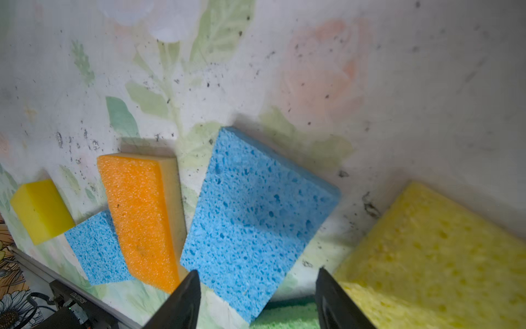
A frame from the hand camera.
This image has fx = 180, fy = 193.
Suppose the camera were aimed squarely at the green sponge near (298, 317). Which way, right or left, should it pan to center the yellow sponge near (435, 270)?
Answer:
right
Which side of the yellow sponge near (435, 270) is the inner side, facing the green sponge near (298, 317), in the image, right or left?
Answer:
left
If the true camera distance of the green sponge near (298, 317) were mistakenly recorded as the distance of the yellow sponge near (435, 270), would the recorded value for the yellow sponge near (435, 270) be too high or too low?
Answer:
too high
When rendering a z-buffer whose values increase with distance from the camera, which has the larger value, the yellow sponge near (435, 270) or the green sponge near (298, 317)?
Answer:
the green sponge
With scissors working up from the picture's bottom, which of the blue sponge near (265, 204) or the yellow sponge near (435, 270) do they reach first?
Answer:
the yellow sponge
